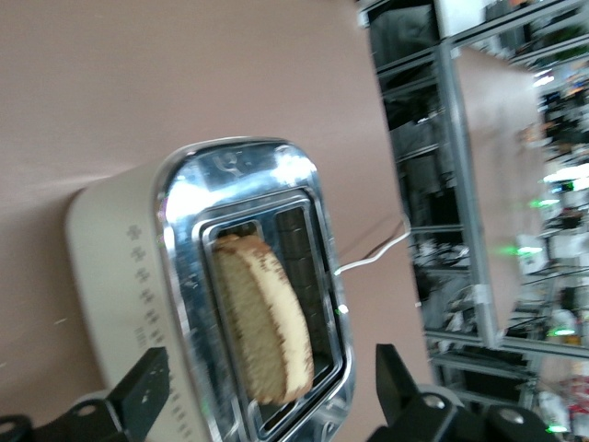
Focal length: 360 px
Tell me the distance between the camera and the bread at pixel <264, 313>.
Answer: 201 millimetres
